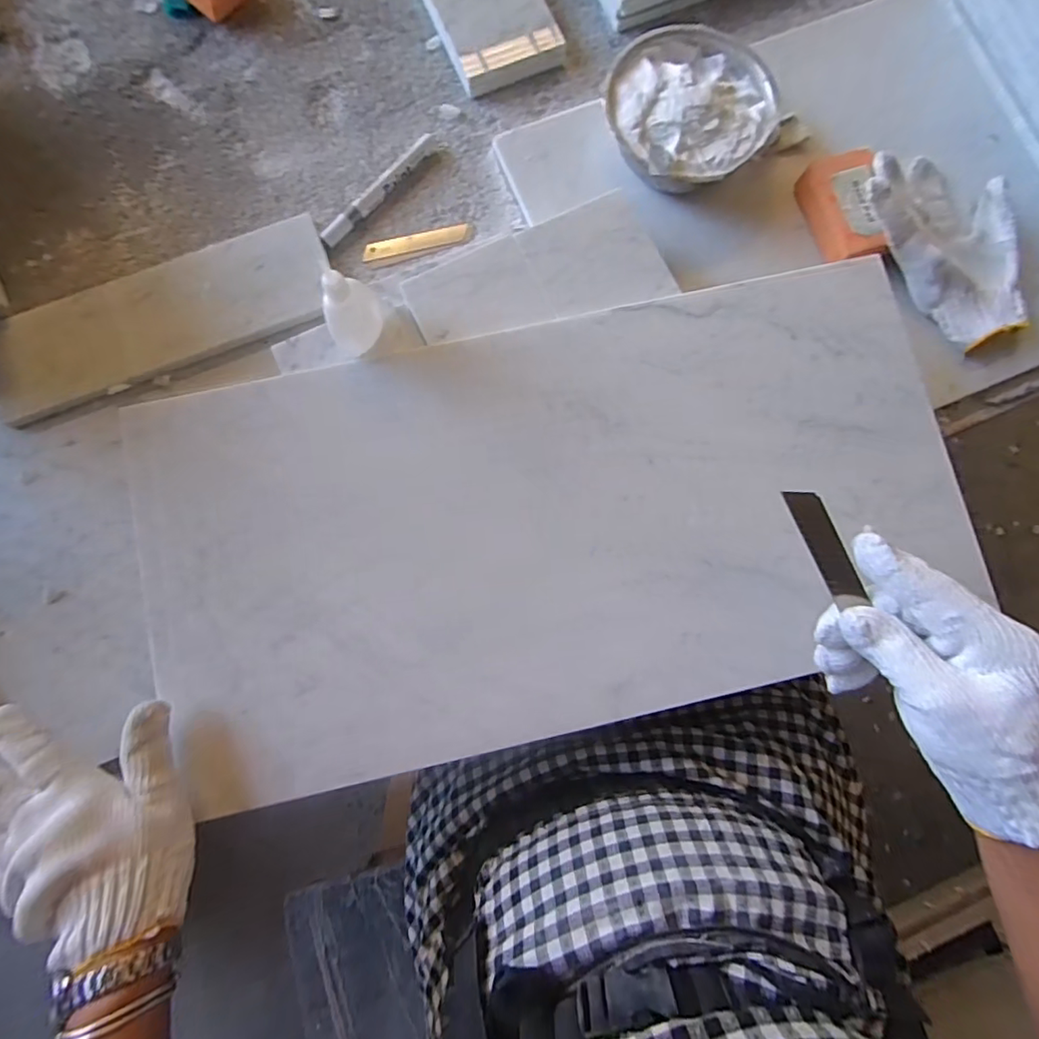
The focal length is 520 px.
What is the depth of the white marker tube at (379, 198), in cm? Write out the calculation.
Endpoints: (323, 244), (436, 138)
Actual size ≈ 14.5 cm
Apparent size = √((436 − 323)² + (244 − 138)²) = 155 px
Depth = focal length × actual size / apparent size = 520 × 14.5 / 155 = 48.6 cm
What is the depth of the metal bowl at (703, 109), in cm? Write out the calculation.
Endpoints: (604, 109), (781, 109)
Actual size ≈ 15.7 cm
Apparent size = 781 − 604 = 177 px
Depth = focal length × actual size / apparent size = 520 × 15.7 / 177 = 46.1 cm
